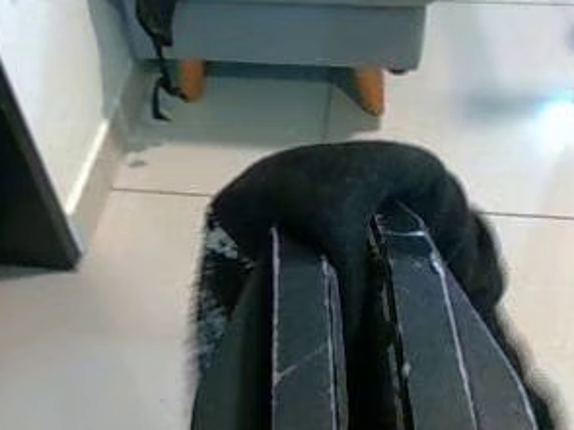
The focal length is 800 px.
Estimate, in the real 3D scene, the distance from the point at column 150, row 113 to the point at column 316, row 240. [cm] 131.2
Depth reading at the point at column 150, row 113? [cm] 137.1
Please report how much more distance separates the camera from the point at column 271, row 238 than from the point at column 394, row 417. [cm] 2.0
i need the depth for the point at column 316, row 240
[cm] 9.4
